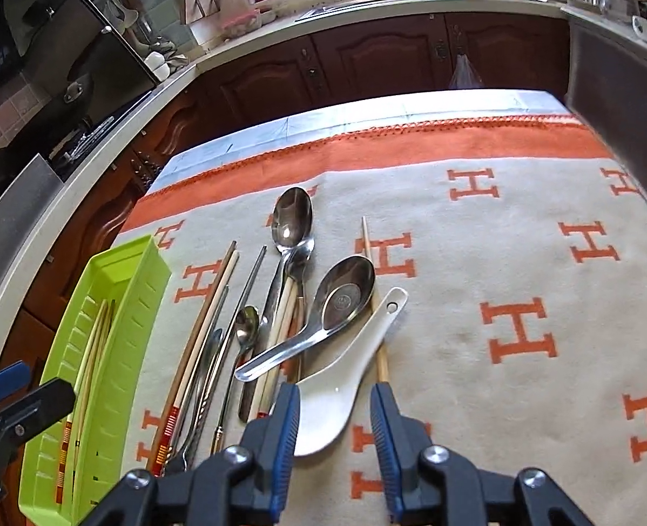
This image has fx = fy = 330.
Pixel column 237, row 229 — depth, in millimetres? 333 millimetres
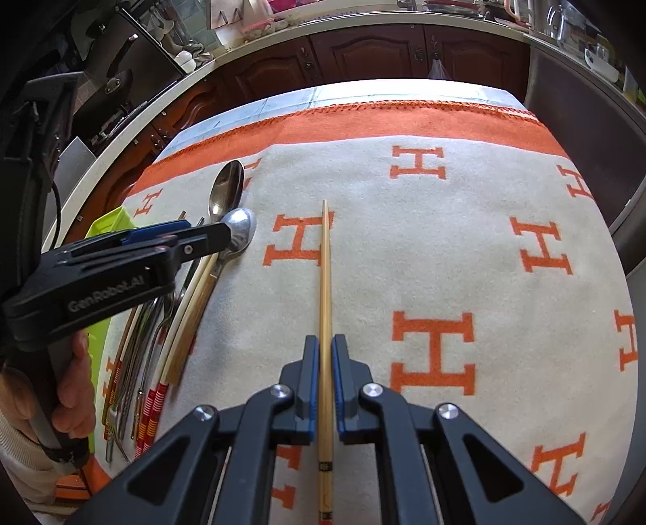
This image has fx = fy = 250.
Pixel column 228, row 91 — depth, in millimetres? 687 millimetres
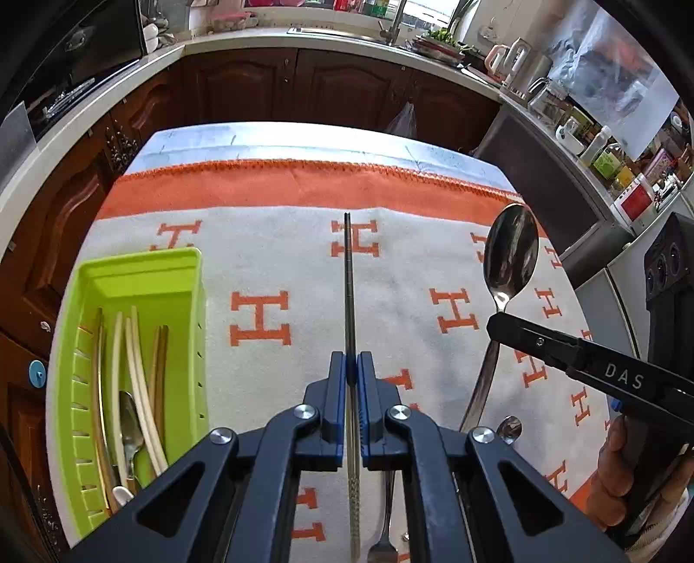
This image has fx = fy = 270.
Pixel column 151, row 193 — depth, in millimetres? 229 millimetres
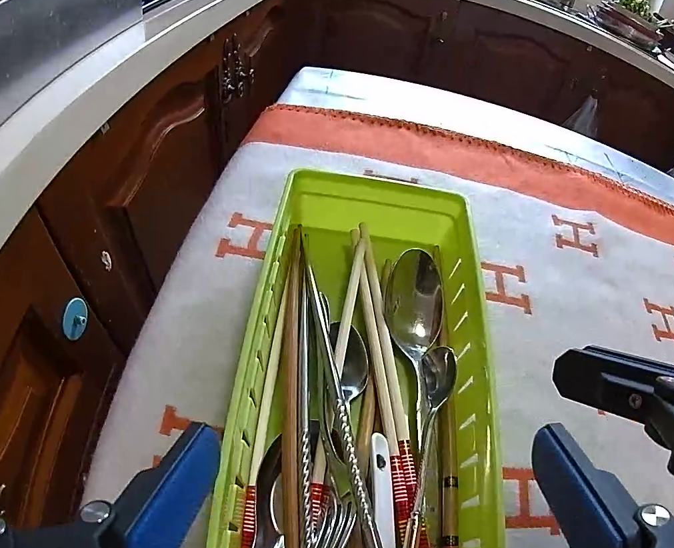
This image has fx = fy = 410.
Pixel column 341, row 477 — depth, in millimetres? 167 millimetres
